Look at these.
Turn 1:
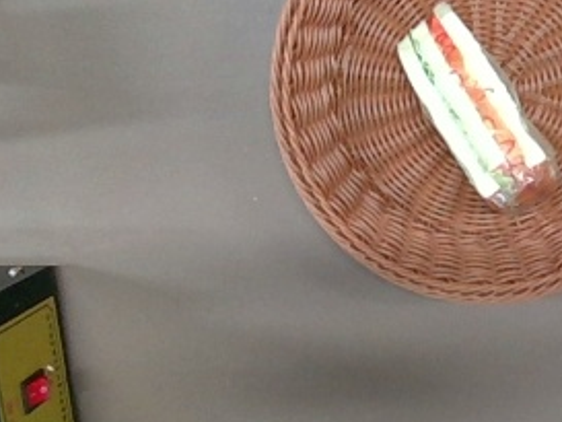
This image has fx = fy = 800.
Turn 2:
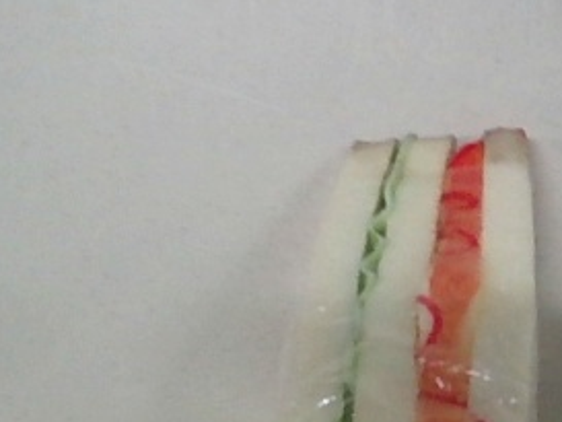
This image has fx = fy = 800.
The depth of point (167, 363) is 230 mm.
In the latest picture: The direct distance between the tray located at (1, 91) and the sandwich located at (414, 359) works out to 146 mm.
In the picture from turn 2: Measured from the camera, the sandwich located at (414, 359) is 150 mm away.
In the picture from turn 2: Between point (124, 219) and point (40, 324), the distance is 39 mm.
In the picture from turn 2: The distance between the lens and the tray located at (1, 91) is 237 mm.
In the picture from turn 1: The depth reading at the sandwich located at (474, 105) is 490 mm.
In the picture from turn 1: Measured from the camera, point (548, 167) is 481 mm away.
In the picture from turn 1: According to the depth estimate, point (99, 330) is 688 mm from the camera.
